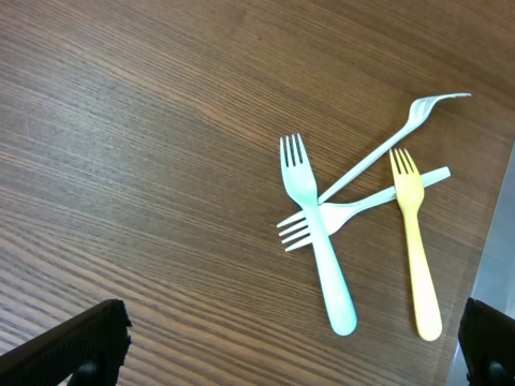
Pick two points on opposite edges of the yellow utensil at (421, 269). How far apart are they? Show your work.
Physical span ≈ 15.8 cm
Edge pixels: (403, 149), (433, 340)
Apparent span = √((433 - 403)² + (340 - 149)²) = 193 px
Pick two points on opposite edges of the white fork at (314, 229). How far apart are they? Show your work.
Physical span ≈ 15.9 cm
Edge pixels: (286, 137), (346, 335)
Apparent span = √((346 - 286)² + (335 - 137)²) = 207 px
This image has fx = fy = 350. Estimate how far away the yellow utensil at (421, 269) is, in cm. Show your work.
Depth = focal length · physical span / apparent span = 350 · 15.8 / 193 = 28.7 cm
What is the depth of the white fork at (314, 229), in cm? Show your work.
Depth = focal length · physical span / apparent span = 350 · 15.9 / 207 = 26.9 cm
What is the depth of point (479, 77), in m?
0.329
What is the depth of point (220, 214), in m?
0.260
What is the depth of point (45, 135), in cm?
24.1
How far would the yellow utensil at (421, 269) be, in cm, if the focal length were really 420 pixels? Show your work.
Depth = focal length · physical span / apparent span = 420 · 15.8 / 193 = 34.4 cm
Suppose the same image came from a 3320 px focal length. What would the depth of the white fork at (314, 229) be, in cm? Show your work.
Depth = focal length · physical span / apparent span = 3320 · 15.9 / 207 = 255.0 cm
